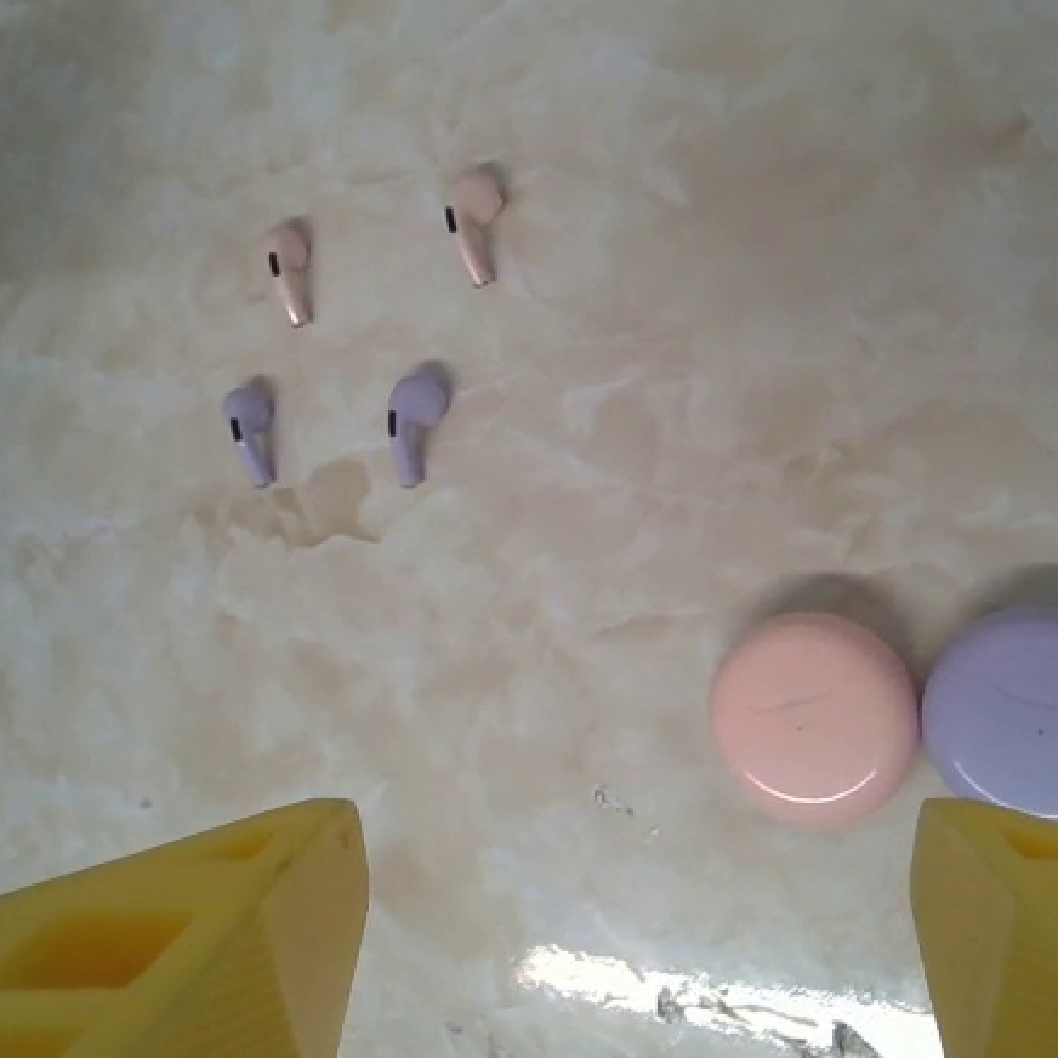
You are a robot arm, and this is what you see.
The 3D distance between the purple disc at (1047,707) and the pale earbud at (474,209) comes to 7.8 in.
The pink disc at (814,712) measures 1.8 in across.
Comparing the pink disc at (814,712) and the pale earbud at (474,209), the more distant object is the pale earbud.
